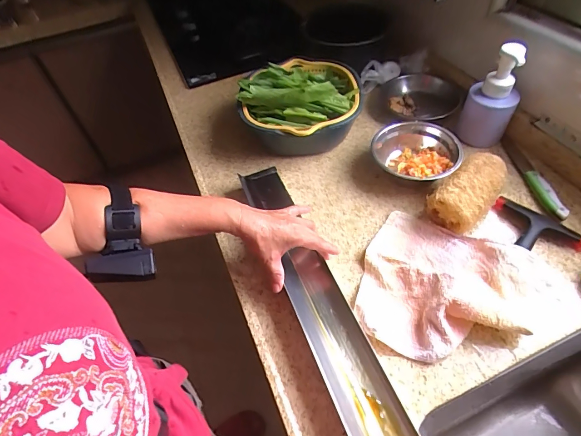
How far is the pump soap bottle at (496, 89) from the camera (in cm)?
60.7
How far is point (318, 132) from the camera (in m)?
0.627
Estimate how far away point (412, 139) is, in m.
0.596
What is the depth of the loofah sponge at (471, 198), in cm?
55.3
